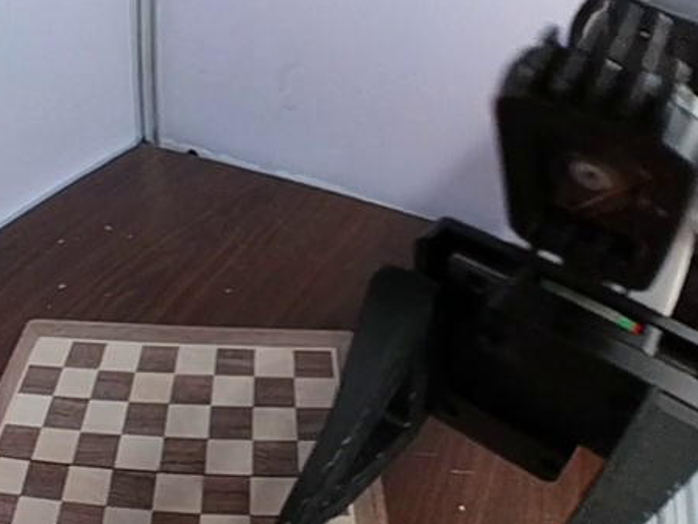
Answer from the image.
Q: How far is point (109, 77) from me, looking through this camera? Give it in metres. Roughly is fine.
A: About 0.70 metres.
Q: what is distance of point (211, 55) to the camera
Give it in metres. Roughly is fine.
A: About 0.73 metres.
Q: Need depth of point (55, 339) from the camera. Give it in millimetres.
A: About 384 millimetres.
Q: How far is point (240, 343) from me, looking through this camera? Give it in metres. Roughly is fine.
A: About 0.41 metres.
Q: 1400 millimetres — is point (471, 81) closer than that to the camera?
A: Yes.
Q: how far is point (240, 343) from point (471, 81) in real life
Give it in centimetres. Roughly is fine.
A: About 43 centimetres.
